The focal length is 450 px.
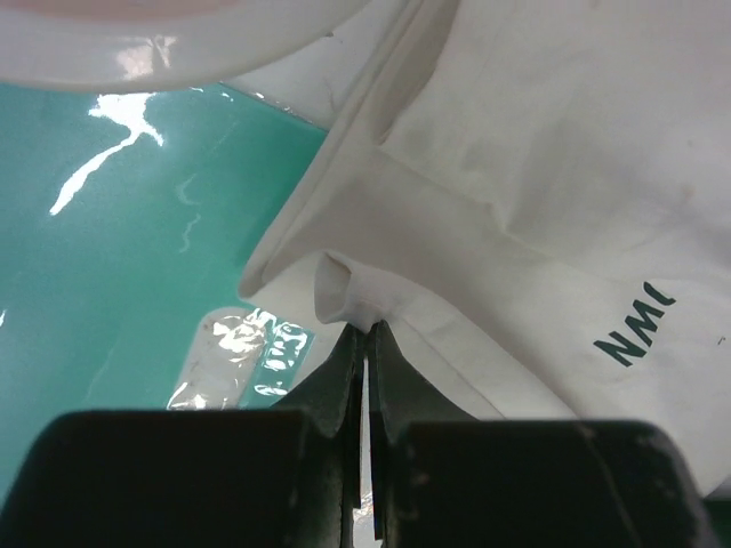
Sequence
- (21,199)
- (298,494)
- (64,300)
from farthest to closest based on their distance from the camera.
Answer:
(64,300)
(21,199)
(298,494)

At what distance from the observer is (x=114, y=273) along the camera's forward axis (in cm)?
17.9

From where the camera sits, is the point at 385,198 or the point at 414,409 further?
the point at 385,198

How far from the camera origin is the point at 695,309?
0.26 meters

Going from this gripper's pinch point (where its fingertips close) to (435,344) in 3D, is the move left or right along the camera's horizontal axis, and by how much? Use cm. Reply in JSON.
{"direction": "right", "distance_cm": 3.1}

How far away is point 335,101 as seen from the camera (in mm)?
165

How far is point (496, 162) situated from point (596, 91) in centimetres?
5.0

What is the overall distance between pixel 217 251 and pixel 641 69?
19.0 centimetres

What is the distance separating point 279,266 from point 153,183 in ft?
0.18

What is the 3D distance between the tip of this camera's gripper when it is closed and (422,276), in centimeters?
6.0

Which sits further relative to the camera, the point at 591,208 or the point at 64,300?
the point at 591,208

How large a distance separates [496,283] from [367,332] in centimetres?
10.4

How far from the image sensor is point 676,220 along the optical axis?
0.22 meters

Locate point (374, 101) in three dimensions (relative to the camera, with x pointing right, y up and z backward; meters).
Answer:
(0.001, 0.066, -0.168)

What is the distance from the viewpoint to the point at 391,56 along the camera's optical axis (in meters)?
0.16

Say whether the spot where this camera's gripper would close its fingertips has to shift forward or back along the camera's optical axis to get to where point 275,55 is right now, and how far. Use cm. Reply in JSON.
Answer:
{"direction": "back", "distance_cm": 7.3}

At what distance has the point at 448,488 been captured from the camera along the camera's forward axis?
3.0 cm

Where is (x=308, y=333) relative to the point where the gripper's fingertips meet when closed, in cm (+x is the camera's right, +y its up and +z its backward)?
(-2.8, -0.9, -6.1)

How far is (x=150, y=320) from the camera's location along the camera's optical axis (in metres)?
0.19

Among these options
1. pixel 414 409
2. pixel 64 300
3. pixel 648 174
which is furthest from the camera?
pixel 648 174

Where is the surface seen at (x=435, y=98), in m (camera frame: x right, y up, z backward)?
(0.025, 0.068, -0.171)

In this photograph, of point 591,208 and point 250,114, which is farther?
point 591,208

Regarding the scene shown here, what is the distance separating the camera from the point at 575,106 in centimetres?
18.4

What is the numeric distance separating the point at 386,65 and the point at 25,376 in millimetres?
199

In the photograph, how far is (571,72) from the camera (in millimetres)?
177

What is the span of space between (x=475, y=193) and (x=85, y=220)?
154 mm

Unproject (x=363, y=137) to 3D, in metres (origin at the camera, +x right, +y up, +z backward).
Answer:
(-0.003, 0.053, -0.172)
